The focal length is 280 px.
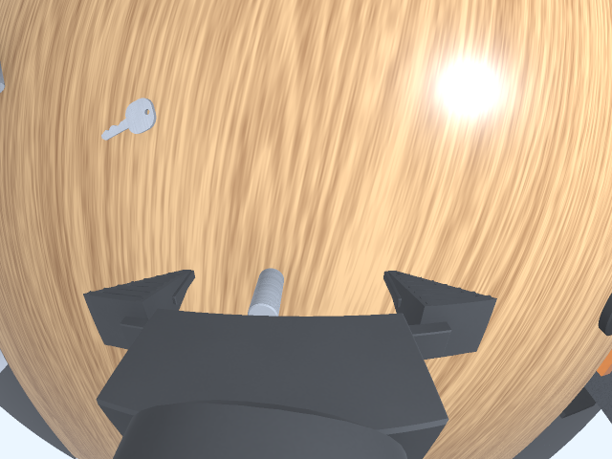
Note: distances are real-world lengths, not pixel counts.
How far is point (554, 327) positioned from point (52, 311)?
1.900ft

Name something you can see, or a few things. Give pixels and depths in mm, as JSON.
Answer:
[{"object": "cylinder", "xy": [267, 294], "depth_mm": 167}, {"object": "key", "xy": [134, 119], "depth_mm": 159}]

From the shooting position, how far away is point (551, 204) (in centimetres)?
17.8

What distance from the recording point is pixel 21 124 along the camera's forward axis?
0.513 ft

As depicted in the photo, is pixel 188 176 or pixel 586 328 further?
pixel 586 328

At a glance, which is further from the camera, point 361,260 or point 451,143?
point 361,260

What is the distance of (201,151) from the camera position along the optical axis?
6.73 inches

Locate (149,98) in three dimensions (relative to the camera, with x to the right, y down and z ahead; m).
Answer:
(-0.105, -0.088, 0.158)

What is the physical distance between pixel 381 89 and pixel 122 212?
0.20 metres

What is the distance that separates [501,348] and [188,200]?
1.060ft

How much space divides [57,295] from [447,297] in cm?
34.4

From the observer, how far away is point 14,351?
0.27 meters

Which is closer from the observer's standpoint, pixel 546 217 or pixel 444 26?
pixel 444 26

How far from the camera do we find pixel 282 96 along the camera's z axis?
0.16 m

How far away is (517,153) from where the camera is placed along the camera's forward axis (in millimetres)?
166

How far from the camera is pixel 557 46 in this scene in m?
0.13

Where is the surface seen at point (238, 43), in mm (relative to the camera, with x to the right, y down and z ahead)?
(-42, -115, 147)

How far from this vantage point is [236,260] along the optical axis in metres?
0.20
